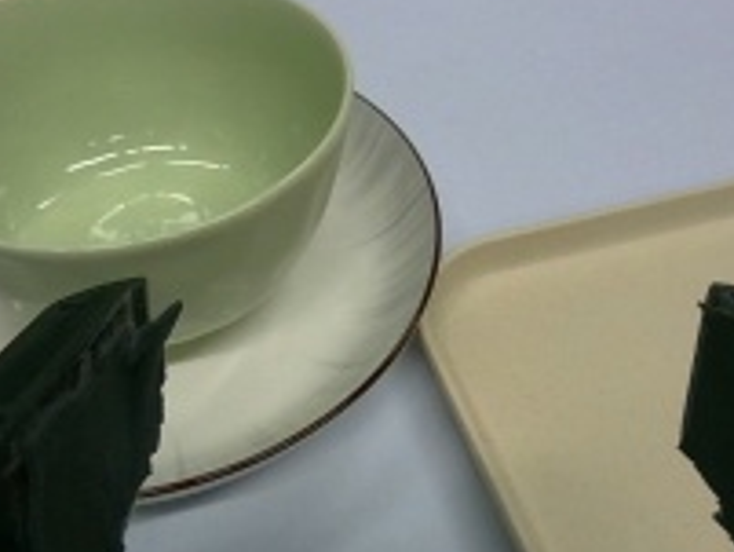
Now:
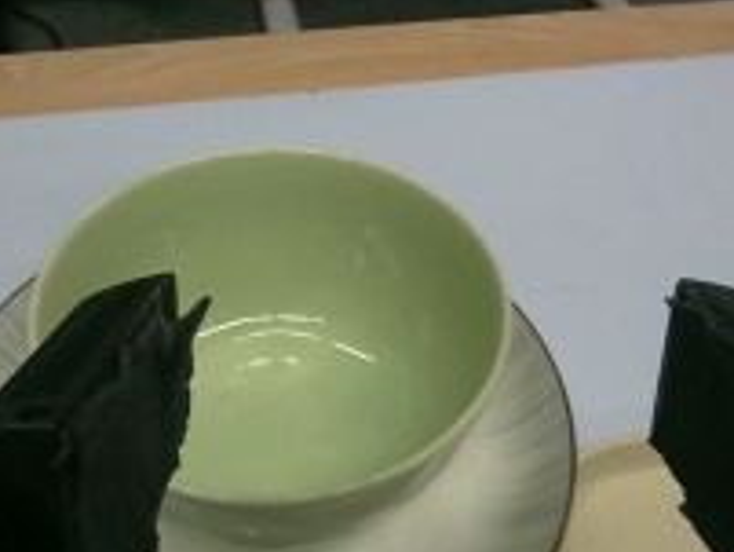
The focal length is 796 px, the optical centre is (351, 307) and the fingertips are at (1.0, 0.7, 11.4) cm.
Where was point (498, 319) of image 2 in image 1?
[339, 96]
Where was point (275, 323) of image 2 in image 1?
[143, 156]
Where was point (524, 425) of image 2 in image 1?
[396, 229]
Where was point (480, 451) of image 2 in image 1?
[357, 257]
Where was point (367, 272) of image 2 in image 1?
[229, 88]
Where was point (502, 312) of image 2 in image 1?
[344, 92]
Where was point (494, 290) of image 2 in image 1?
[340, 76]
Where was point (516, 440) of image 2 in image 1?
[389, 243]
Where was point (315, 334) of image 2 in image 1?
[188, 160]
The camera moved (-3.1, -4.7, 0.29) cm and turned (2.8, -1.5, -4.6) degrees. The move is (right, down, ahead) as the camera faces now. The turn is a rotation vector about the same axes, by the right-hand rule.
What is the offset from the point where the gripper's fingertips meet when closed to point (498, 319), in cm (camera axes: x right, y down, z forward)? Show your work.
Same point in image 1: (339, 96)
Lens distortion: small
Without the rotation = (339, 96) rotated by (-2.8, 1.5, 4.6) degrees = (375, 138)
Disparity in y = 138 - 319 = -181 px
Pixels from centre = 138 - 307 = -169 px
Depth = (focal length × move down - pixels from centre × move ahead) / disparity = (796 × (-4.7) - (-169) × 0.29) / (-181) = (-3741.2 - (-49.01)) / (-181) = -3692.19 / (-181) = 20.4 cm
Right of the camera = (x - centre x) × depth / focal length = (498 - 351) × 20.4 / 796 = 3.8 cm
Down from the camera = (y - centre y) × depth / focal length = (319 - 307) × 20.4 / 796 = 0.3 cm
Offset = (right, down, depth) - fingertips = (3.8, 0.3, 20.4) - (1.0, 0.7, 11.4) = (2.8, -0.4, 9.0) cm
Would the fingertips close on that exact spot? no
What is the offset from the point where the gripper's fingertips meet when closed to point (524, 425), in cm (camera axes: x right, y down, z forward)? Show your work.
Same point in image 1: (396, 229)
Lens distortion: small
Without the rotation = (396, 229) rotated by (-2.8, 1.5, 4.6) degrees = (421, 273)
Disparity in y = 273 - 425 = -152 px
Pixels from centre = 273 - 307 = -34 px
Depth = (focal length × move down - pixels from centre × move ahead) / disparity = (796 × (-4.7) - (-34) × 0.29) / (-152) = (-3741.2 - (-9.86)) / (-152) = -3731.34 / (-152) = 24.5 cm
Right of the camera = (x - centre x) × depth / focal length = (524 - 351) × 24.5 / 796 = 5.3 cm
Down from the camera = (y - centre y) × depth / focal length = (425 - 307) × 24.5 / 796 = 3.6 cm
Offset = (right, down, depth) - fingertips = (5.3, 3.6, 24.5) - (1.0, 0.7, 11.4) = (4.3, 2.9, 13.1) cm
Would the fingertips close on that exact spot? no
